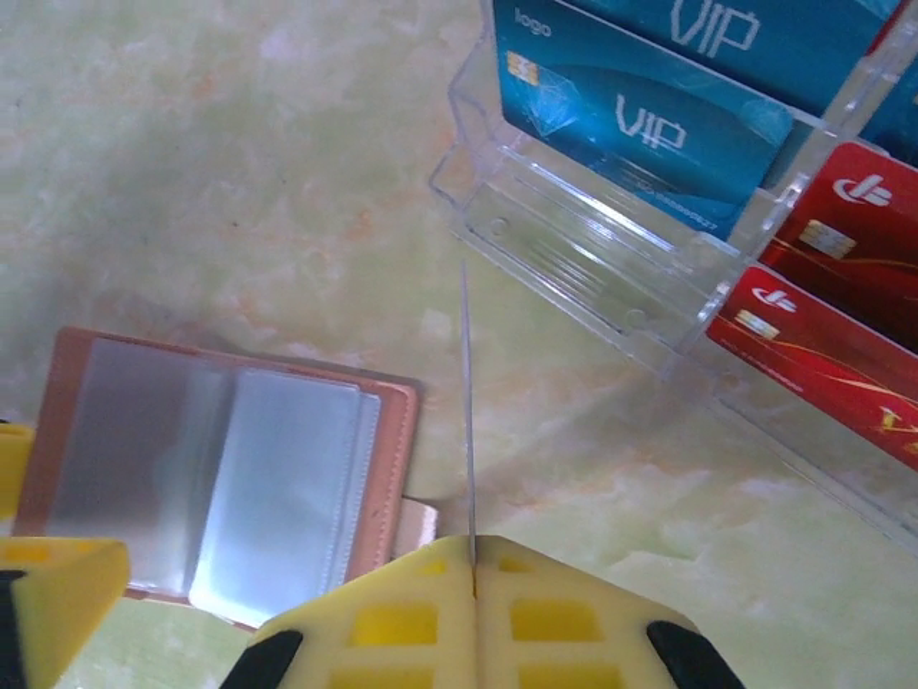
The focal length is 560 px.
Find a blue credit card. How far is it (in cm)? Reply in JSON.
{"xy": [690, 139], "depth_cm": 14.3}
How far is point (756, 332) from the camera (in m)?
0.159
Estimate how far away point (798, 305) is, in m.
0.134
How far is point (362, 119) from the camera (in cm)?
24.3
